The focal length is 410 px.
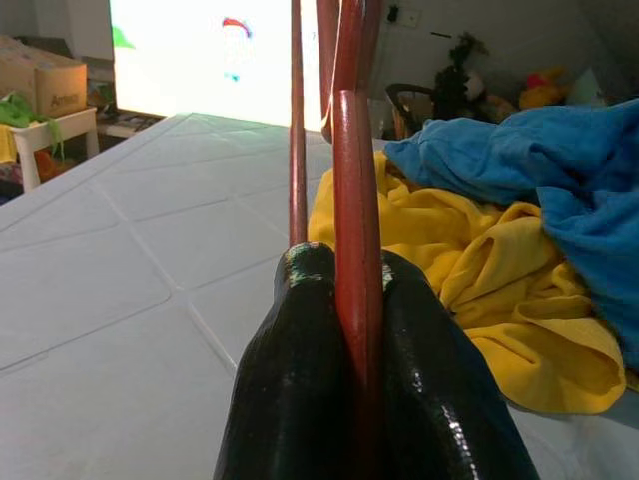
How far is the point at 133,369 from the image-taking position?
0.205 m

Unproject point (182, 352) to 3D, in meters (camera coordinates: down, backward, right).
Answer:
(0.062, -0.221, -0.077)

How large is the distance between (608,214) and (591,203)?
19mm

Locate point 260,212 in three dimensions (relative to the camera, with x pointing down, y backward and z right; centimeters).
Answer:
(-2.5, -40.3, -6.3)

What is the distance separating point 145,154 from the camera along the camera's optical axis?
1.646 ft

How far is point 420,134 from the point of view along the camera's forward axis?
0.337 m

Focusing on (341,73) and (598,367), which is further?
(598,367)

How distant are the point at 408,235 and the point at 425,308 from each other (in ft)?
0.723

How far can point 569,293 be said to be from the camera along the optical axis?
0.238 m

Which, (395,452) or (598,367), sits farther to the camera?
(598,367)

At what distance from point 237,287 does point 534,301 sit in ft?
0.621

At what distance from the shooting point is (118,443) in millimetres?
170

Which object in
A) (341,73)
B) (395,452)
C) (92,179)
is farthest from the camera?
(92,179)

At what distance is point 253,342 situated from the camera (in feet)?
0.211

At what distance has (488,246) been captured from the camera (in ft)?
0.739

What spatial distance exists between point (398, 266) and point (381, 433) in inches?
1.12

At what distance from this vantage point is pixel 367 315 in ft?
0.216

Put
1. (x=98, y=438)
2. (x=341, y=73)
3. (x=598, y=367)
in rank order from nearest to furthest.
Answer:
(x=341, y=73) → (x=98, y=438) → (x=598, y=367)

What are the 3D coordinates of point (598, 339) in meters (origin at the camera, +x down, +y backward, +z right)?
(0.054, -0.214, 0.145)

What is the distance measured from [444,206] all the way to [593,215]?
9.1cm

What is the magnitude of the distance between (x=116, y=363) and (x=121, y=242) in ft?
0.424

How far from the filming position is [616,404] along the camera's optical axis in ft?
0.789

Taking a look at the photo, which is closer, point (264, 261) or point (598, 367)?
point (598, 367)
